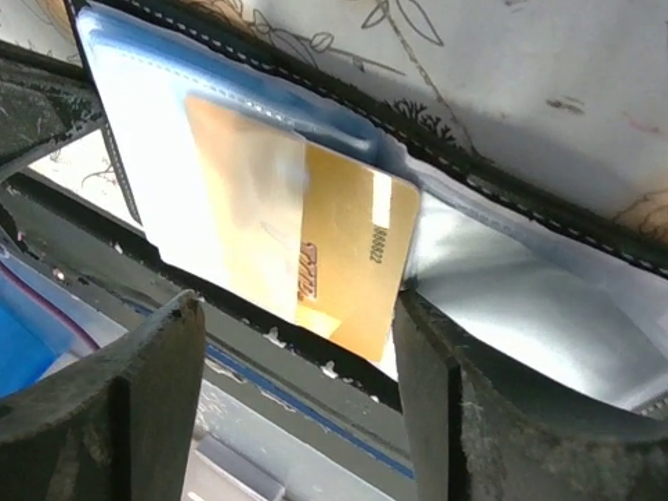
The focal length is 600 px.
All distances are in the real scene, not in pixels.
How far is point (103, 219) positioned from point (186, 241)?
11.5 cm

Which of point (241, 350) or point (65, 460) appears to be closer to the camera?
point (65, 460)

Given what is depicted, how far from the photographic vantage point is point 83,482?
0.069 metres

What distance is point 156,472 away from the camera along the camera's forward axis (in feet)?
0.329

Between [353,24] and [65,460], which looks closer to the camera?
[65,460]

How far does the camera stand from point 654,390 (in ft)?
0.407

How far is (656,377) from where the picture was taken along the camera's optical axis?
121mm

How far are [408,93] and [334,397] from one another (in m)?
0.181

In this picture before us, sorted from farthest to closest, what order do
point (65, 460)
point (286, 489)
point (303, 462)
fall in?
point (286, 489)
point (303, 462)
point (65, 460)

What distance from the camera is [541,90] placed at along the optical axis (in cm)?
9.1

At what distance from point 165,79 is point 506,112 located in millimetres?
68

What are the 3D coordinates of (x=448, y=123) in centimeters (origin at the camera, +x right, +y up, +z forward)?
(2.0, 2.2, 10.6)

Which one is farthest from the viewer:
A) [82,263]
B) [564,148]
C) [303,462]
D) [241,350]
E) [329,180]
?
[303,462]

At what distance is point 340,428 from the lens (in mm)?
285

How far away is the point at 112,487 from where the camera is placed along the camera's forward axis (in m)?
0.079

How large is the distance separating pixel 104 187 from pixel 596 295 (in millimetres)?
176

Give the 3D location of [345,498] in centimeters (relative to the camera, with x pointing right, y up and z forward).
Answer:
(0.7, -16.9, 41.5)

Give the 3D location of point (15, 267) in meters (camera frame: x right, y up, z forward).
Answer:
(-0.244, -0.013, 0.444)

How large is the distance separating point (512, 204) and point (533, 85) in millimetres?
23

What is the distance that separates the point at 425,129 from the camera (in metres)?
0.110

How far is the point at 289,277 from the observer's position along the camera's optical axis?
163 mm
